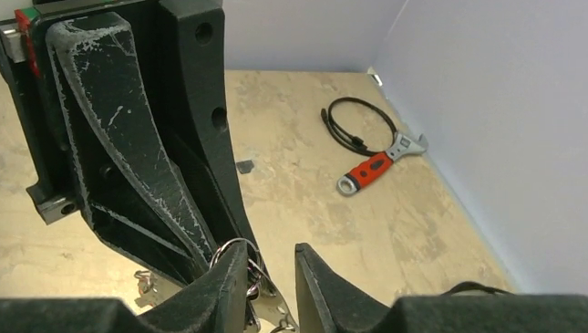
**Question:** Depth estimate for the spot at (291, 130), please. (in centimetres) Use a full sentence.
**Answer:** From the viewpoint of this photo, the spot at (291, 130) is 70.0 centimetres away.

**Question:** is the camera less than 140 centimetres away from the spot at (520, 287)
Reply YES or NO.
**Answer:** YES

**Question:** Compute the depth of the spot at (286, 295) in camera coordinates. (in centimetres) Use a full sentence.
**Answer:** The spot at (286, 295) appears at a camera distance of 49.9 centimetres.

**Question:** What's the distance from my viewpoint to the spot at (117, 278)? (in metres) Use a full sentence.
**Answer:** In camera coordinates, the spot at (117, 278) has a depth of 0.446 metres.

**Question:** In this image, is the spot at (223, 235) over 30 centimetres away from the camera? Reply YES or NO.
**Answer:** NO

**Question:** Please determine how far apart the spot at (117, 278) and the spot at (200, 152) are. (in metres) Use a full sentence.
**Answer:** distance from the spot at (117, 278) to the spot at (200, 152) is roughly 0.366 metres

